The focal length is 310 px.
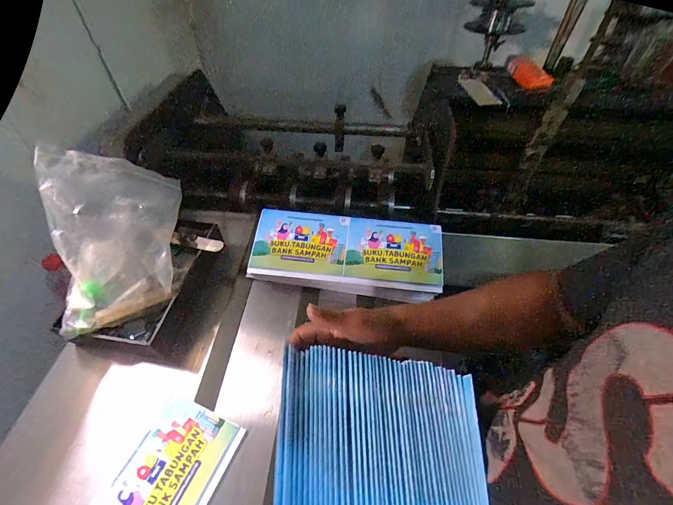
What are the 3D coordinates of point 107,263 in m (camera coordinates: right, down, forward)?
(-0.317, 0.015, 0.430)

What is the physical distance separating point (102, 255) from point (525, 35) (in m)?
0.92

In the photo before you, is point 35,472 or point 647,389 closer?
point 647,389

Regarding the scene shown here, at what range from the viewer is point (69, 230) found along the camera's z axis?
0.42 m

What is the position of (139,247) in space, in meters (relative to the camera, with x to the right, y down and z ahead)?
(-0.289, -0.008, 0.455)

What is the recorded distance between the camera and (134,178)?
50.3 centimetres

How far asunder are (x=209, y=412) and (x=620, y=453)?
1.323ft

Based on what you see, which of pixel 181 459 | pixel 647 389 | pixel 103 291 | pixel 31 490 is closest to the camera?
pixel 647 389

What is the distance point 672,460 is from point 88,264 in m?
0.58

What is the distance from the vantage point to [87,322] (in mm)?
404

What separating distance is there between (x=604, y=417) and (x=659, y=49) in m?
0.66

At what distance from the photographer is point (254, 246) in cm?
51.1

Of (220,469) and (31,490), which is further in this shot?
(31,490)

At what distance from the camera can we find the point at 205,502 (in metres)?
0.35

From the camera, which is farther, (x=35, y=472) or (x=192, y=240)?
(x=35, y=472)

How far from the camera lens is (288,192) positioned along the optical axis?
0.66 metres

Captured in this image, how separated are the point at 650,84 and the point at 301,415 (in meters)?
0.80

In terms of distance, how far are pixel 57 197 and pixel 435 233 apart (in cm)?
54.8

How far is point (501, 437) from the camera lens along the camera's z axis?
0.916 feet

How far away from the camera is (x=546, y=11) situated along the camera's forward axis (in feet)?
2.27

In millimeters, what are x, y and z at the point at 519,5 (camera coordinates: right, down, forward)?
(358, -481, 606)

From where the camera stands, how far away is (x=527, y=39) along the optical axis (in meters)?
0.70

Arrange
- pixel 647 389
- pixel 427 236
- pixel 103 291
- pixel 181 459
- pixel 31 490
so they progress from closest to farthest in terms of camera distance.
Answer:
pixel 647 389
pixel 181 459
pixel 103 291
pixel 427 236
pixel 31 490
